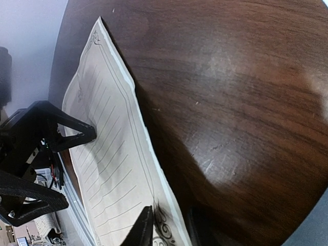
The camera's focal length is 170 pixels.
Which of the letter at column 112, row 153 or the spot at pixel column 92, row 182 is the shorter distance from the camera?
letter at column 112, row 153
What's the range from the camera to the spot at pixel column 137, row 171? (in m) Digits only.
0.12
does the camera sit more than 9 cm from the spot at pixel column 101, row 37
Yes
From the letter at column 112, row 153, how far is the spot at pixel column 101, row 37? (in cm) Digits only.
12
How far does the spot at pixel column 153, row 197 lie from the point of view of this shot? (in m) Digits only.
0.10
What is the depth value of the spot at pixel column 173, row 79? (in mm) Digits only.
102
